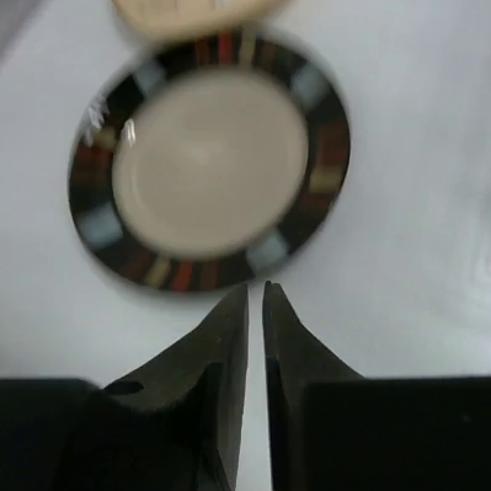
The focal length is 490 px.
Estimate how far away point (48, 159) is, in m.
0.425
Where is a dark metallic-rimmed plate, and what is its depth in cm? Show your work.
Position in the image: (236, 49)
Edges: (70, 203), (348, 123)
Size in the image = √((348 − 70)² + (203 − 123)²) = 289 px
Real size ≈ 22.3 cm
Depth = focal length × real size ÷ size in the image = 490 × 22.3 ÷ 289 = 37.8 cm
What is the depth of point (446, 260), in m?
0.313
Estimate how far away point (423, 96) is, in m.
0.353
